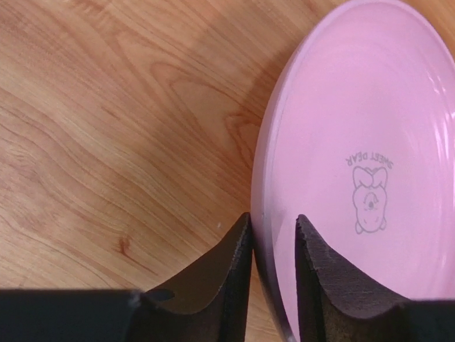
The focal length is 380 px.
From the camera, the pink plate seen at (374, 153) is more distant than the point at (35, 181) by 3.0 cm.
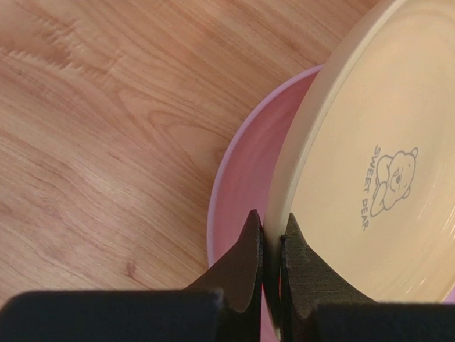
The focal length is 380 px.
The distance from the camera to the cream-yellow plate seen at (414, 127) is 17.0 cm.
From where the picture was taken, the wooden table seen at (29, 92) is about 20.8 cm away.
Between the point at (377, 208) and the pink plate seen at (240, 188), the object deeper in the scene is the pink plate seen at (240, 188).
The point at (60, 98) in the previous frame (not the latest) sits 17.3 cm from the camera.
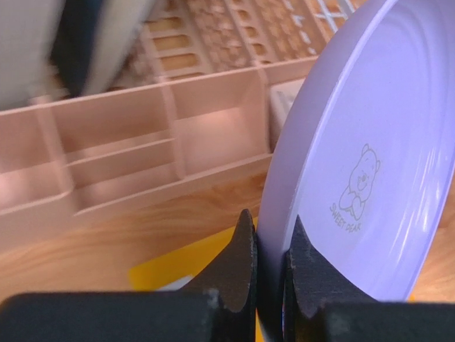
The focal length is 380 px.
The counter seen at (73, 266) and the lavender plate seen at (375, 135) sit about 24.9 cm from each other.
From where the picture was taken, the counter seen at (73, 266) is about 30.9 cm away.
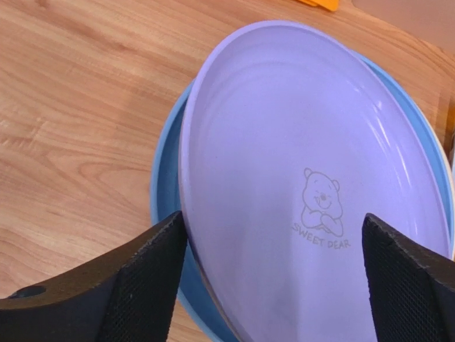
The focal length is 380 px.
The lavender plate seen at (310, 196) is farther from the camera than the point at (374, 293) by 6.2 cm.
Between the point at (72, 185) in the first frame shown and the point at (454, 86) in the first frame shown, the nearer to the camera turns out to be the point at (72, 185) in the first frame shown.
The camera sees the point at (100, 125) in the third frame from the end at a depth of 21.3 cm.
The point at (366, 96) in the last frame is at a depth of 20.8 cm.
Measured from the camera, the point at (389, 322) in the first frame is 3.3 cm away.
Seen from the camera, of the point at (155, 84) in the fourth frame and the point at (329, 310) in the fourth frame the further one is the point at (155, 84) in the fourth frame.
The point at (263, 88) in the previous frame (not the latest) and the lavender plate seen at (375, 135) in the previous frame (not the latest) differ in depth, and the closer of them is the lavender plate seen at (375, 135) in the previous frame (not the latest).
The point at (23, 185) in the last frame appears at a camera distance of 23.5 cm.
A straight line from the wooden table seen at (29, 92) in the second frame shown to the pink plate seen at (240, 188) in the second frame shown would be 11.9 cm long.
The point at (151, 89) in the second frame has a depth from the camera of 21.8 cm.
